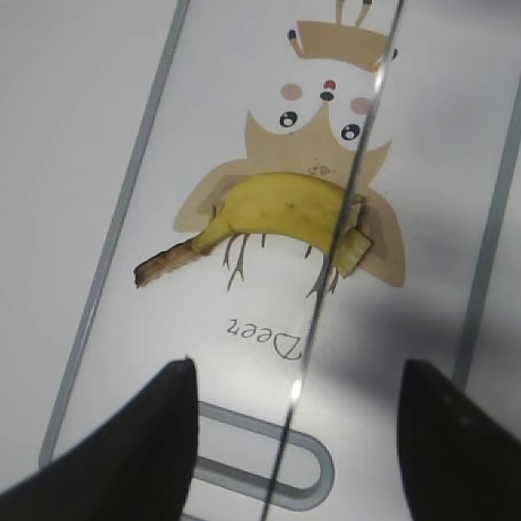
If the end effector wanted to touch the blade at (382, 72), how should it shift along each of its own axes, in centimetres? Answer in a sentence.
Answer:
The fingertips will meet the blade at (382, 72) after a gripper-frame move of 5.3 cm right, 5.8 cm up and 24.6 cm forward.
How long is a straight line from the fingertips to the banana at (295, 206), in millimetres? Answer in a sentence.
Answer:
The straight-line distance between the gripper tips and the banana at (295, 206) is 186 mm.
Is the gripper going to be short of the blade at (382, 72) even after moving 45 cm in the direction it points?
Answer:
no
